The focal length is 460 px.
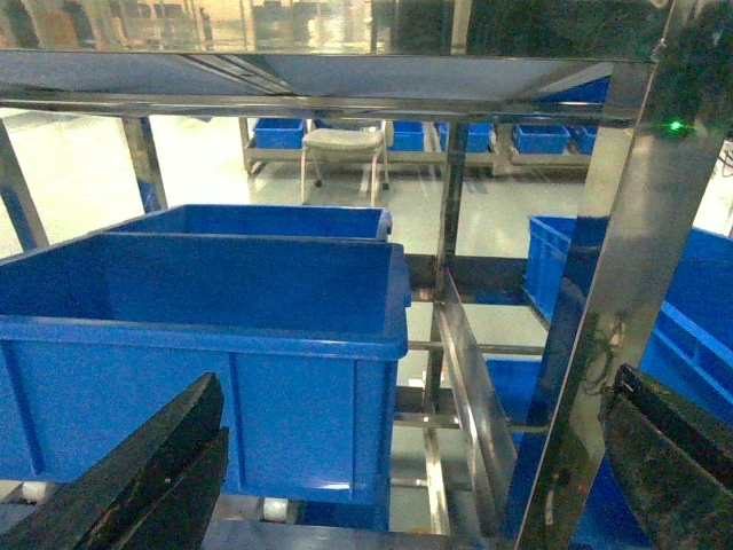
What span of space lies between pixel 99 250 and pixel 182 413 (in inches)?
28.62

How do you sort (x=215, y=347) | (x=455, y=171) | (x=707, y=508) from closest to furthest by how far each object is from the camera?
1. (x=707, y=508)
2. (x=215, y=347)
3. (x=455, y=171)

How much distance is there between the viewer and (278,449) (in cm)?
40.1

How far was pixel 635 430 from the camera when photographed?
0.09 m

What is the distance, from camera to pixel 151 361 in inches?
14.82

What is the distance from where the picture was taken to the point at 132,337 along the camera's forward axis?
35.5 cm

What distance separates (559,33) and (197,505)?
18.7 cm

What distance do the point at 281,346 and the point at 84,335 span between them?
6.11 inches

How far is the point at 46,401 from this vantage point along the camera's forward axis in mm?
402

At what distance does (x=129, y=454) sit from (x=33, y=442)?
0.45 meters

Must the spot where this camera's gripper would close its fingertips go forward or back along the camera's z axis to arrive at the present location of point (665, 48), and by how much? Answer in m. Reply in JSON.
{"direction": "forward", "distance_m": 0.072}

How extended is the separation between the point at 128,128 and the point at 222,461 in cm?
100.4

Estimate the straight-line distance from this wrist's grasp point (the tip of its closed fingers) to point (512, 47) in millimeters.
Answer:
138

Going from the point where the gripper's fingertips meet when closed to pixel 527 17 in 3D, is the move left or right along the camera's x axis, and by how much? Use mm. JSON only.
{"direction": "right", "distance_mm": 46}

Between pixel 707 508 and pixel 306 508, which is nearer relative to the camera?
pixel 707 508

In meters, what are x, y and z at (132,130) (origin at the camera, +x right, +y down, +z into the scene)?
(-0.483, -0.312, 0.918)

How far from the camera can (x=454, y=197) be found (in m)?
0.96

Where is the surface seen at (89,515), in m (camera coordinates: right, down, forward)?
(-0.040, 0.032, 0.065)

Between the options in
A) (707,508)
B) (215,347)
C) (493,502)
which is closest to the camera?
(707,508)

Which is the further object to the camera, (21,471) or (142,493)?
(21,471)

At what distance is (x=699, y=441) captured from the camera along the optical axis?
7.7cm

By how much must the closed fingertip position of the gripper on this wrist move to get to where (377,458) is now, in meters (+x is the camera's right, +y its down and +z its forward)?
(-0.007, 0.128, 0.302)

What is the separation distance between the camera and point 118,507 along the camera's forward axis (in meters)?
0.07

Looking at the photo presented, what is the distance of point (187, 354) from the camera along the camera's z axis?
1.213 ft

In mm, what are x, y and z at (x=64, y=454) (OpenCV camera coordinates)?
(-285, 155, 423)

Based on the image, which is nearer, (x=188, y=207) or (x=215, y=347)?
(x=215, y=347)

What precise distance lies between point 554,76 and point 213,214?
2.834 feet
